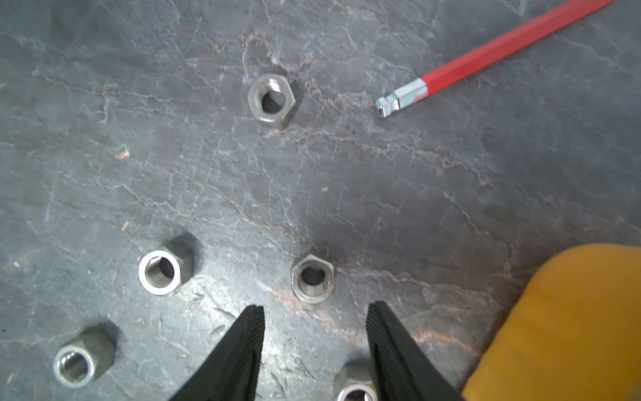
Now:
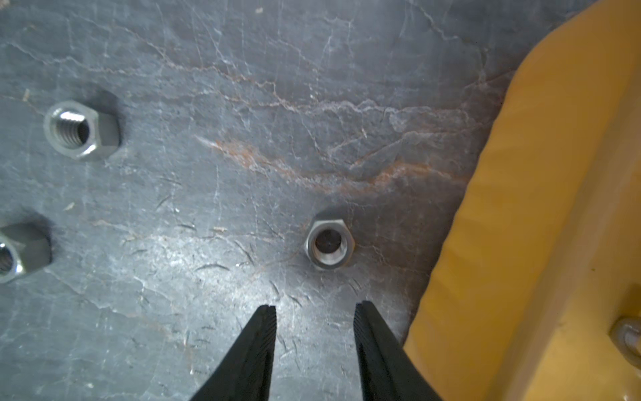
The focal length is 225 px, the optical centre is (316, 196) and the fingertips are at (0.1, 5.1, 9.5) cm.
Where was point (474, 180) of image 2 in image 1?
[489, 356]
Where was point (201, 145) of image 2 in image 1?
[258, 288]
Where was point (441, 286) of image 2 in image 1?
out of view
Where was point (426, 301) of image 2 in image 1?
out of view
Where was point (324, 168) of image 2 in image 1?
[359, 324]
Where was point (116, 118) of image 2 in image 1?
[193, 255]
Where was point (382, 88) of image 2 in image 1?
[418, 264]
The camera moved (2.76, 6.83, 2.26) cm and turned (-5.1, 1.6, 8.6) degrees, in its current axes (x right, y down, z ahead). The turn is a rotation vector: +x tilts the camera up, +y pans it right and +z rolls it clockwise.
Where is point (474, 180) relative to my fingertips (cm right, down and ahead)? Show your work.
Same point in image 1: (489, 356)
Lens distortion: small, but non-square pixels can throw off triangulation
Depth ≈ 11.3 cm
Right of the camera = (x − centre x) × depth / focal length = (474 − 316) × 11.3 / 225 = 7.9 cm
Down from the camera = (y − centre y) × depth / focal length = (180 − 196) × 11.3 / 225 = -0.8 cm
Offset = (right, down, depth) − fingertips = (7.9, -0.8, 11.3) − (0.1, 5.1, 9.5) = (7.8, -5.9, 1.8) cm
Is that point where the fingertips would close? no
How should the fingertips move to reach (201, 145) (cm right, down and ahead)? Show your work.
Same point in image 1: (258, 288)
Lens distortion: small, but non-square pixels can throw off triangulation
Depth ≈ 11.5 cm
Right of the camera ≈ -5.9 cm
Down from the camera ≈ -2.4 cm
Offset = (right, down, depth) − fingertips = (-5.9, -2.4, 11.5) − (0.1, 5.1, 9.5) = (-6.0, -7.5, 2.0) cm
Is that point where the fingertips would close? no
